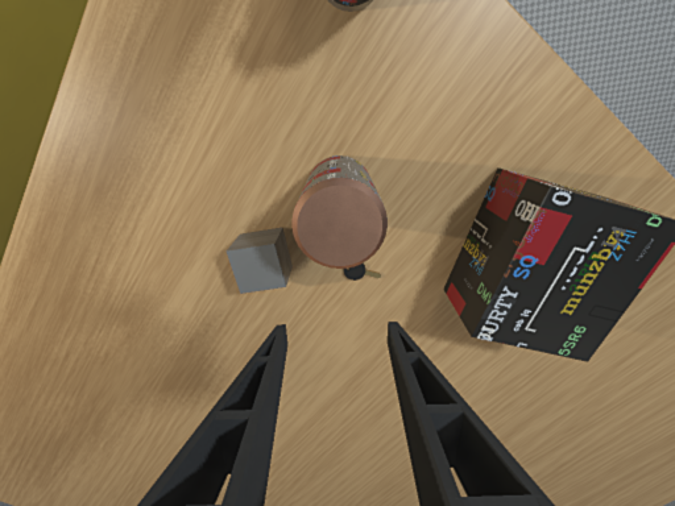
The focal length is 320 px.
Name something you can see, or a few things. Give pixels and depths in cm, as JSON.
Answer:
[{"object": "key", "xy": [360, 273], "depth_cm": 36.4}, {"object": "box", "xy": [553, 265], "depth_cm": 26.4}, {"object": "cube", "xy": [260, 260], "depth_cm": 30.8}, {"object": "can", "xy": [339, 215], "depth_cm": 21.3}]

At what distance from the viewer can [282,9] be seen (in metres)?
0.27

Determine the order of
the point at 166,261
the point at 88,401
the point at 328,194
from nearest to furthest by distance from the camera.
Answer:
the point at 328,194 → the point at 166,261 → the point at 88,401

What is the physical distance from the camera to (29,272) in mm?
369

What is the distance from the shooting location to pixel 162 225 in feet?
1.13

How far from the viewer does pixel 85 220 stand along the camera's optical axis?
0.34 meters

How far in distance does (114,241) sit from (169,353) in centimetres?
16.0

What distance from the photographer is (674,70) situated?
0.85m

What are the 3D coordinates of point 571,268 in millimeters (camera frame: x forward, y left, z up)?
(265, -195, -13)

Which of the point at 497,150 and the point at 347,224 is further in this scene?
the point at 497,150

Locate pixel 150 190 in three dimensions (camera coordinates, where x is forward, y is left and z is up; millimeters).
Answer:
(329, 193, 65)

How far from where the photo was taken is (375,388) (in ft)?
1.44

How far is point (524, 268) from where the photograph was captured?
0.27 m

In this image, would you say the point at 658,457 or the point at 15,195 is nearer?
the point at 658,457

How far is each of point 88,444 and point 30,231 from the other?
13.89 inches

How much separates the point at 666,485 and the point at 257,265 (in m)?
0.76

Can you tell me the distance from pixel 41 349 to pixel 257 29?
1.547 ft

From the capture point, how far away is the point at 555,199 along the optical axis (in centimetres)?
24.2
